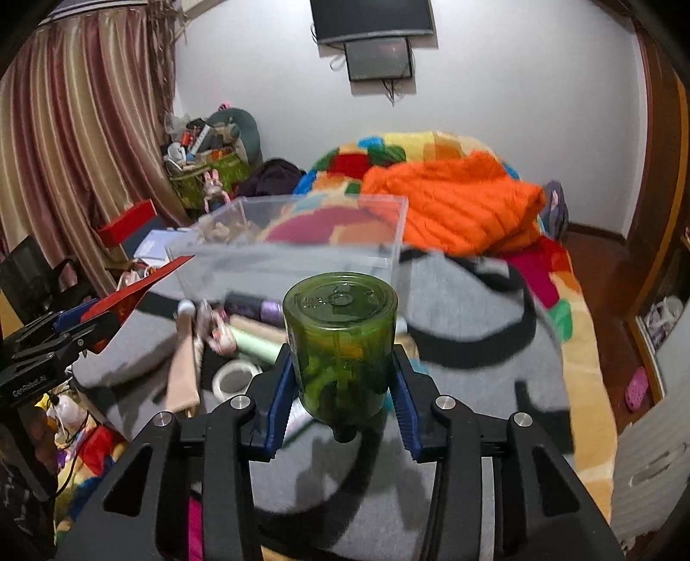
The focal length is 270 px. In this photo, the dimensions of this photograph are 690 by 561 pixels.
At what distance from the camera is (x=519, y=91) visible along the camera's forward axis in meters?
1.03

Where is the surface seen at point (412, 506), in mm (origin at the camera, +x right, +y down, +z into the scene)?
(42, 126, 110)

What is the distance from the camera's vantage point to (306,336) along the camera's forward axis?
0.08 meters

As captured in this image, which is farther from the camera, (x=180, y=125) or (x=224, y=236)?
(x=180, y=125)

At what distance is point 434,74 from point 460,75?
0.17 metres

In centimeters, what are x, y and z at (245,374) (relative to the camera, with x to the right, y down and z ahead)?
(-6.7, 6.3, 17.5)

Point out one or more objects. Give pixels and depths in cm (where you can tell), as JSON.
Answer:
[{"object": "box", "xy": [142, 285], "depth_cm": 17.4}, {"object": "purple tube", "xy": [255, 307], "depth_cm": 24.5}, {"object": "beige tube", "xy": [183, 367], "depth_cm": 18.4}, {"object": "orange quilt", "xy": [456, 207], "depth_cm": 50.2}, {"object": "green glass bottle", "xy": [340, 328]}]

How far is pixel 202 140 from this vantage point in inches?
61.28

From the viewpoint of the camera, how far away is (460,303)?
249 mm

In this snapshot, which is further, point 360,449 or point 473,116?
point 473,116

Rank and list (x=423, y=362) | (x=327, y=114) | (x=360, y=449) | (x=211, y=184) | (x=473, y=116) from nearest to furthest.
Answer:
(x=360, y=449) → (x=423, y=362) → (x=211, y=184) → (x=473, y=116) → (x=327, y=114)

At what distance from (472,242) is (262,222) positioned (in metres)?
0.38

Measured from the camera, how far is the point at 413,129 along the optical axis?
57.86 inches

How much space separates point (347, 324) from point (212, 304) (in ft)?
0.84

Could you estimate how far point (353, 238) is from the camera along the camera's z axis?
0.36 m

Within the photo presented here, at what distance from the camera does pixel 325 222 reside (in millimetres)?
362

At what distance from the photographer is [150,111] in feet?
4.39

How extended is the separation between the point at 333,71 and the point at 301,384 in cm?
189.2
